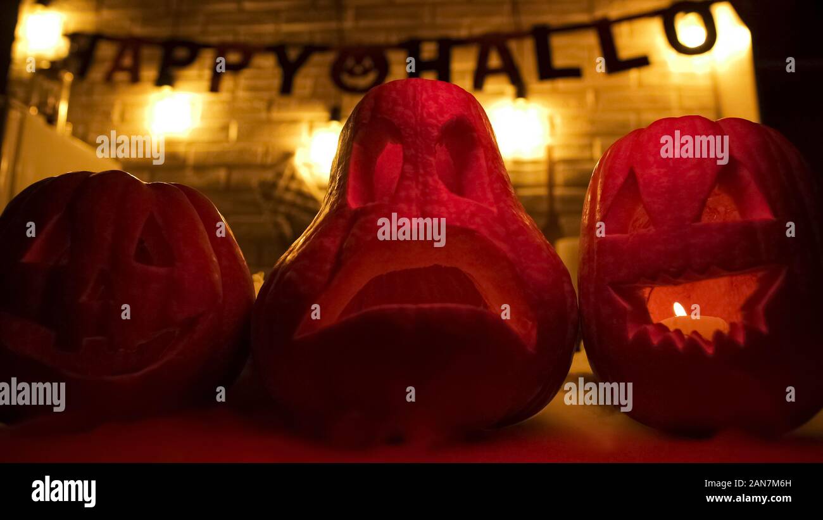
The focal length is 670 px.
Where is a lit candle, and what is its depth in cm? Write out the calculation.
Location: (694, 323)
Endpoints: (660, 322), (727, 329)
Span in pixels = sqrt((727 - 660)^2 + (329 - 322)^2) = 67 px
Actual span ≈ 4.0 cm
Depth = focal length * actual span / span in pixels = 670 * 4.0 / 67 = 40.0 cm
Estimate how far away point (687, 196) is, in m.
0.398
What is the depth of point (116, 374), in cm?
40.1
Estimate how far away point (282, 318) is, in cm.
38.9
